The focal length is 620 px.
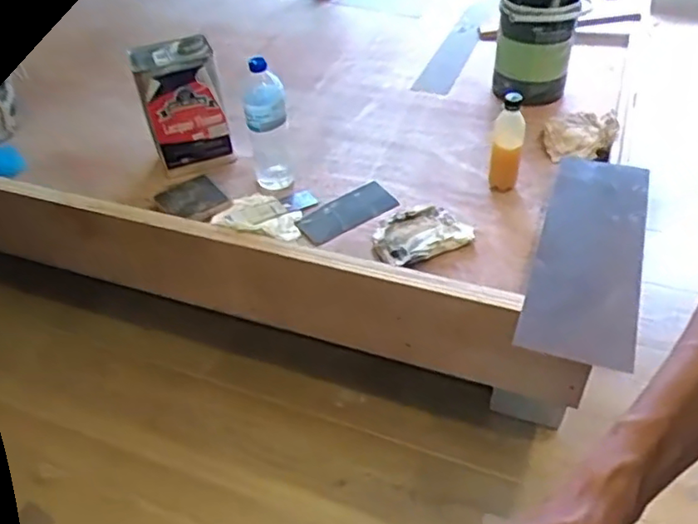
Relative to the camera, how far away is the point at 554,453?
1.19 m

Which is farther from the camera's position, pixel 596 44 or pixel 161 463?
pixel 596 44

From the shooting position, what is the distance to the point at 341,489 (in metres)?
1.16

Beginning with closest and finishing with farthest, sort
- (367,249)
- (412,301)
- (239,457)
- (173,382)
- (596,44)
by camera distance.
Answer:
1. (412,301)
2. (367,249)
3. (239,457)
4. (173,382)
5. (596,44)

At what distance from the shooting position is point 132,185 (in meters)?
1.25

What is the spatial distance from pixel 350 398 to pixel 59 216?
0.67 m

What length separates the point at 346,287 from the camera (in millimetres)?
1030

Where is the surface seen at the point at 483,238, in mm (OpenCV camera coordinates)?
(238, -42, 1106)

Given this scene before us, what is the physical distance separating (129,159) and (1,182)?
0.23 m

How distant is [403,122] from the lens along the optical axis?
52.73 inches

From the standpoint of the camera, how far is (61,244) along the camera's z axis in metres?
1.20

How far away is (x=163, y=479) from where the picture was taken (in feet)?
3.90

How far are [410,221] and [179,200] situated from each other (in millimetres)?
428

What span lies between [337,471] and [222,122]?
701 mm

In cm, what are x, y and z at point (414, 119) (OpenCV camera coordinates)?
(14.2, -31.0, 135.5)

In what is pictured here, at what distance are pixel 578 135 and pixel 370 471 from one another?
2.606 ft

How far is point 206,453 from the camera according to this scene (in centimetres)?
121.7

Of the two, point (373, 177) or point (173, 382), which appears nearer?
point (373, 177)

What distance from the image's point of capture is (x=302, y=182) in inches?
47.30

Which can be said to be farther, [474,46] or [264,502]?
[474,46]

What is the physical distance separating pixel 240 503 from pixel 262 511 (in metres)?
0.04

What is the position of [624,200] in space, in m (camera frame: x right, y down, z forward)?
(0.485, -0.108, 1.098)

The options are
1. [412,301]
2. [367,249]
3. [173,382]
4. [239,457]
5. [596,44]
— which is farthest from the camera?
[596,44]
